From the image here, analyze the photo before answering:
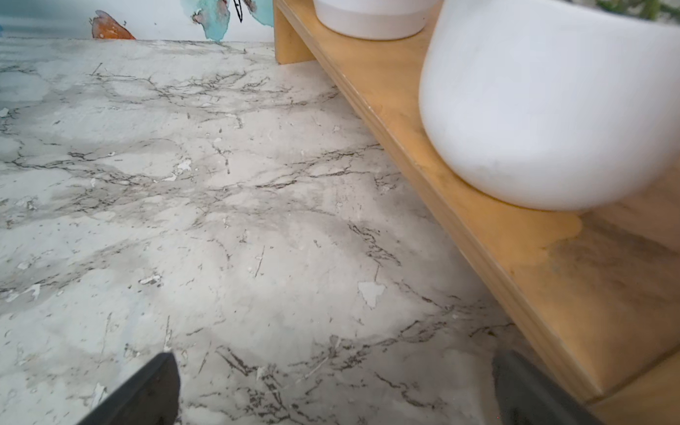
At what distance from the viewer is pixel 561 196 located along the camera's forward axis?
0.125m

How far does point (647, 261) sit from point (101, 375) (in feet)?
0.773

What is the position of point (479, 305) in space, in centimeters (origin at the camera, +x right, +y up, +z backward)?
(7.9, -4.9, -19.7)

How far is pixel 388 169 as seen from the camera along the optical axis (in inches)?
10.38

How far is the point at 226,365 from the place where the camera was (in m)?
0.164

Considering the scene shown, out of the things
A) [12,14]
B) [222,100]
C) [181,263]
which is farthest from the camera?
[12,14]

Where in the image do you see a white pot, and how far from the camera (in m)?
(568, 98), 0.104 m

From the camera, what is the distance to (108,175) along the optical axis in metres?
0.234

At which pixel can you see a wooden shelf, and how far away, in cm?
(619,276), 12.5 cm

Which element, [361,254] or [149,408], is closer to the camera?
[149,408]

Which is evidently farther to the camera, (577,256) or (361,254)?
(361,254)

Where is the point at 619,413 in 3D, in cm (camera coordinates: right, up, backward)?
(7.5, -5.0, -9.5)

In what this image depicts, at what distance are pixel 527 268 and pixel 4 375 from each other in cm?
23.1

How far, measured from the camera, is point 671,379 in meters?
0.087

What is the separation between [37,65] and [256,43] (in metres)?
0.225

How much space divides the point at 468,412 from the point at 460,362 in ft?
0.068

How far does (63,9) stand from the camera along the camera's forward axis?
0.353m

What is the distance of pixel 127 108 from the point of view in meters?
0.284

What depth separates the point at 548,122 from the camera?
11.0 centimetres
